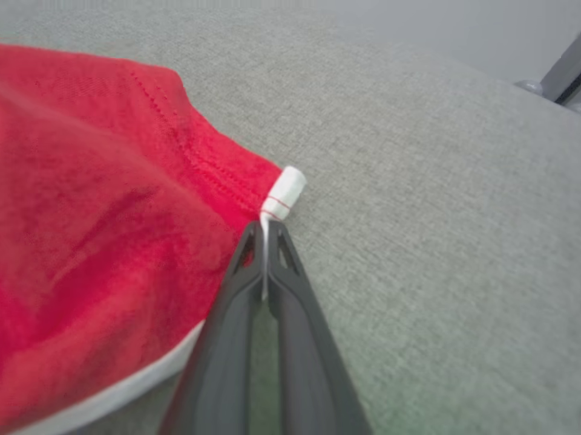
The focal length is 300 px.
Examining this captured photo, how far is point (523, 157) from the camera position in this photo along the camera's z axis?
0.157 metres

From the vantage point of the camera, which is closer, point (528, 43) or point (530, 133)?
point (530, 133)

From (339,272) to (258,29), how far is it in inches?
7.33

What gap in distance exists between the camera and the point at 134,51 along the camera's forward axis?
17.1 centimetres

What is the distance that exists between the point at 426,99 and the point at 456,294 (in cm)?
12.0

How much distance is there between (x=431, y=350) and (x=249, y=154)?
9.9 centimetres

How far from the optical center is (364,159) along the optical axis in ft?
0.458

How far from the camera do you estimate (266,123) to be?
14.6cm

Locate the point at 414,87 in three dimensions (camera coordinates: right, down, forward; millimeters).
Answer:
(74, -79, 183)

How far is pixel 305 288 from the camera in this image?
0.257 feet

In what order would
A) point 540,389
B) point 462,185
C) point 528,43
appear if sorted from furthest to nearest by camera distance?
1. point 528,43
2. point 462,185
3. point 540,389

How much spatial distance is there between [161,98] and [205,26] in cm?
10.4

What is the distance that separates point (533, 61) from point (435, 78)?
1.112ft

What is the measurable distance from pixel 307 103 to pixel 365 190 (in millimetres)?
63

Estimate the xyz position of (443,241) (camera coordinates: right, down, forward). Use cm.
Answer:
(5.9, 0.9, 11.9)

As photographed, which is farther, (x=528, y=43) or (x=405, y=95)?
(x=528, y=43)

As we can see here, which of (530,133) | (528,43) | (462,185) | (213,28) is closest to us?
(462,185)

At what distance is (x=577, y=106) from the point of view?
0.409 meters

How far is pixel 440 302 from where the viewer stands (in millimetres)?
105

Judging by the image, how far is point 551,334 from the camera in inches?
4.10

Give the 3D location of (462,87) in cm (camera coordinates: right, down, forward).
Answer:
(10.8, -8.2, 19.2)

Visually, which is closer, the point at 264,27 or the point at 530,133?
the point at 530,133

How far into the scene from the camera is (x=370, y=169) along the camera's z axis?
13.6cm
